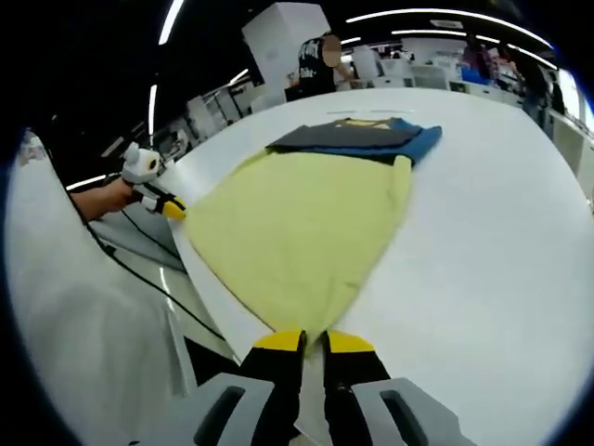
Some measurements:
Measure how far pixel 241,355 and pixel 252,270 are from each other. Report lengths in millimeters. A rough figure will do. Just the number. 78
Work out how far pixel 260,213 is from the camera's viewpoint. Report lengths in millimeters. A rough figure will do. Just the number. 238
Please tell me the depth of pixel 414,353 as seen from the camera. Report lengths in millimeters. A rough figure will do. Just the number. 86
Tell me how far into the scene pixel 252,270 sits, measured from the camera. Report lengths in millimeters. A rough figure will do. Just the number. 176
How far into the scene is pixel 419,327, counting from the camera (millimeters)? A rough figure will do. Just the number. 95
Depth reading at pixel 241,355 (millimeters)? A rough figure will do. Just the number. 124
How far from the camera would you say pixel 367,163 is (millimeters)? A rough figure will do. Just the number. 238
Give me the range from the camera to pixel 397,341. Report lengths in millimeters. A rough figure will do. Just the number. 96
